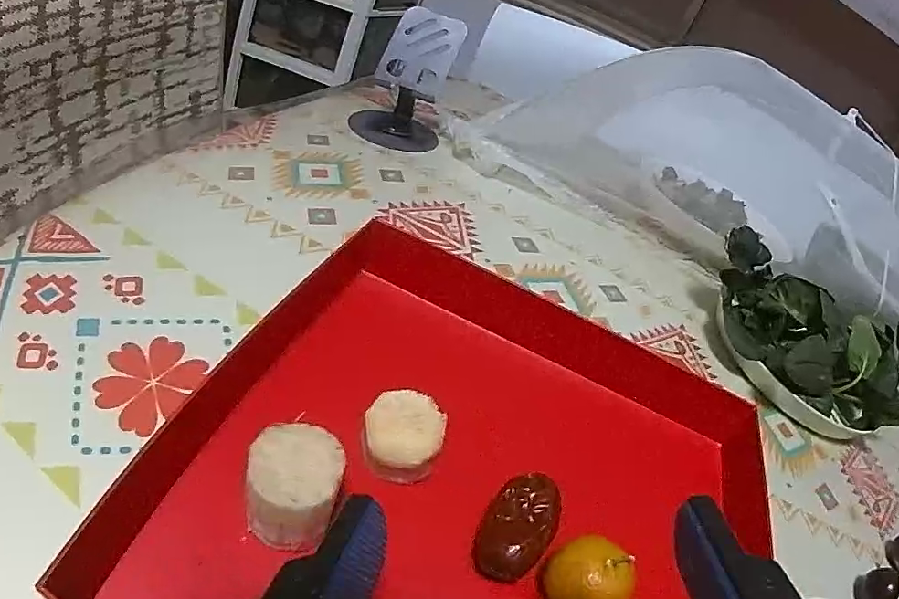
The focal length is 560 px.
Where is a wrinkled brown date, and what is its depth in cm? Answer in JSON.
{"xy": [521, 521], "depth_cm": 19.4}
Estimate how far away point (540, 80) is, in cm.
86.0
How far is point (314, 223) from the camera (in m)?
0.316
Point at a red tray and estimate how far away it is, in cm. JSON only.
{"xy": [535, 385], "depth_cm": 28.6}
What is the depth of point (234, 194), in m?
0.303
